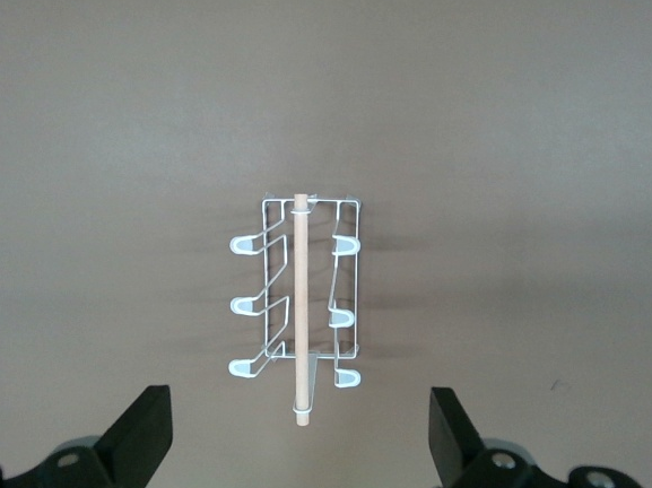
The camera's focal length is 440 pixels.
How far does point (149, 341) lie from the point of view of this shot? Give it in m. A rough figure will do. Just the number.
0.65
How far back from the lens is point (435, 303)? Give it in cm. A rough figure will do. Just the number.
63
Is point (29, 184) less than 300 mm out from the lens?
no
